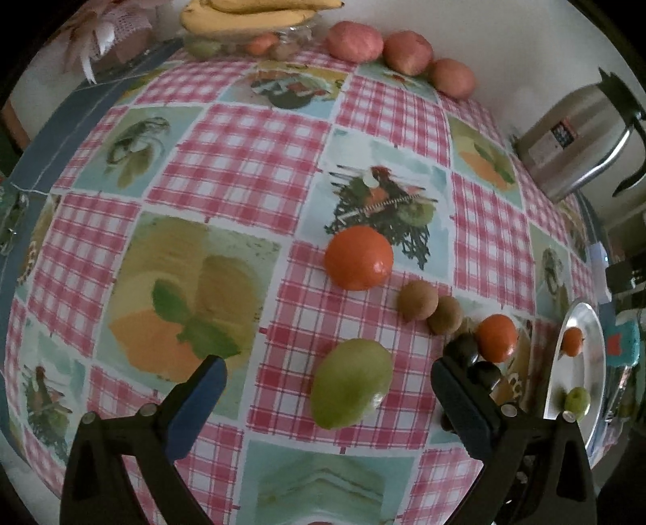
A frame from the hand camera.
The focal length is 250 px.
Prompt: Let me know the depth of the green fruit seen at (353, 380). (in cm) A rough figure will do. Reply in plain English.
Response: Measured from the camera, the green fruit seen at (353, 380) is 11 centimetres away.

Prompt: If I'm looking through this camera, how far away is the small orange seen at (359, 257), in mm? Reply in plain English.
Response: Along the camera's viewing axis, the small orange seen at (359, 257) is 128 millimetres out.

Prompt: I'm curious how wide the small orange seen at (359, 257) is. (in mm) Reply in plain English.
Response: Edge to edge, the small orange seen at (359, 257) spans 38 millimetres.

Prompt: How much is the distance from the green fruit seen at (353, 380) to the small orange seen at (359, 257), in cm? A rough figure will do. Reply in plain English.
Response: Between the green fruit seen at (353, 380) and the small orange seen at (359, 257), the distance is 6 centimetres.

